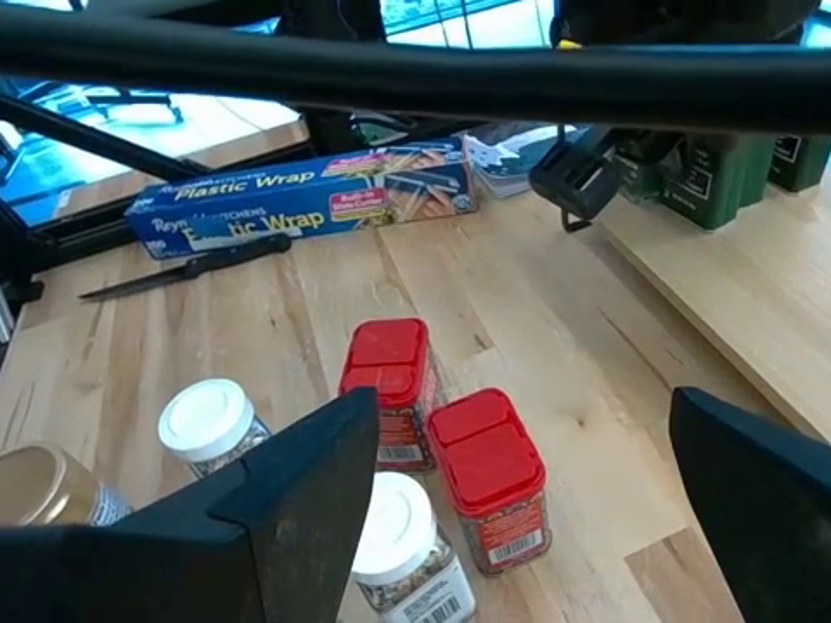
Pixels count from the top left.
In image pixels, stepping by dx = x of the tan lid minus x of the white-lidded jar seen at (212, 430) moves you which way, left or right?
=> left
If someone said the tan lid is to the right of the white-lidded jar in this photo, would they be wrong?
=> yes
